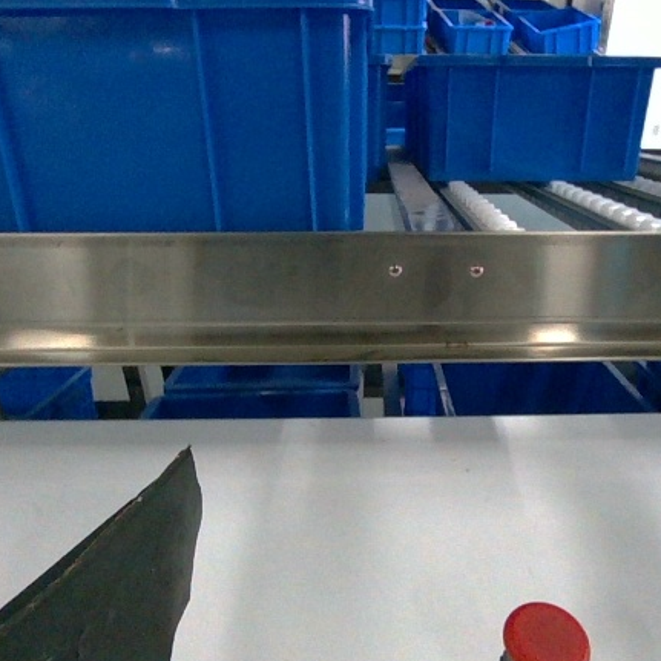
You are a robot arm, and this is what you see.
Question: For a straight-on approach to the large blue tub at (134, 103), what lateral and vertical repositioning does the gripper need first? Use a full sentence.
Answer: For a straight-on approach to the large blue tub at (134, 103), shift the end effector 6.7 in left and 0.3 in up.

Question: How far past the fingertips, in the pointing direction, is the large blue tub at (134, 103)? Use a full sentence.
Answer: Moving straight along its axis, the tool tip reaches the level of the large blue tub at (134, 103) after 13.5 in.

